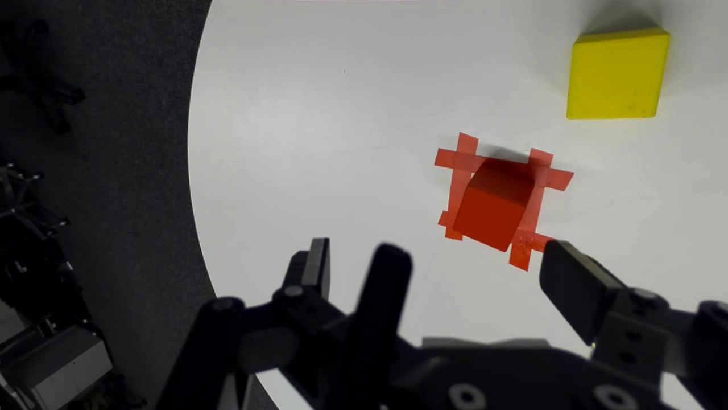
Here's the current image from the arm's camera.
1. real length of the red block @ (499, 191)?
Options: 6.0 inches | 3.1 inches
3.1 inches
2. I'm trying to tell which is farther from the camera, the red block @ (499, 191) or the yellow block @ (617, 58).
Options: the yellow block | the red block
the red block
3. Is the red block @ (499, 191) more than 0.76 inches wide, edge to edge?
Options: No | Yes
Yes
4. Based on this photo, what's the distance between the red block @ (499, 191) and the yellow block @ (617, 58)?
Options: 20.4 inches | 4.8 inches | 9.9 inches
4.8 inches
